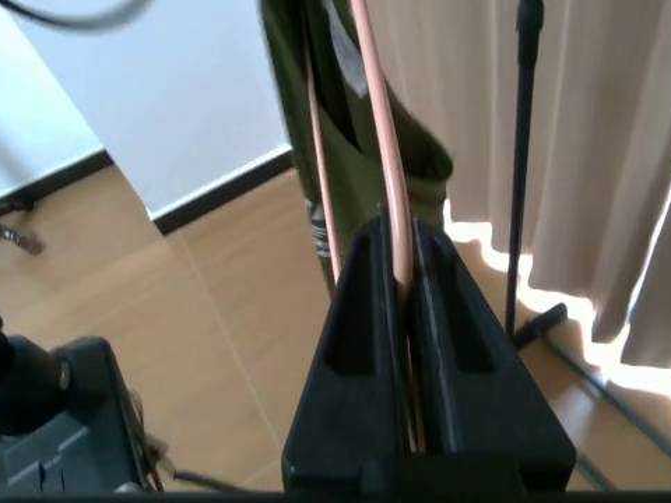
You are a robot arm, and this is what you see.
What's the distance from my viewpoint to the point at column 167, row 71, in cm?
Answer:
151.8
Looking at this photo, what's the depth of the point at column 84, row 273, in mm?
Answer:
1800
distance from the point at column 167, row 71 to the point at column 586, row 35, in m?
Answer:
1.303
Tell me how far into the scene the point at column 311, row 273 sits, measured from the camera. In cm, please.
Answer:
144.4
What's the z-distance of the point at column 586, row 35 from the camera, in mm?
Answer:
633
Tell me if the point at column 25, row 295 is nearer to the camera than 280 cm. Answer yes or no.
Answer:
Yes.
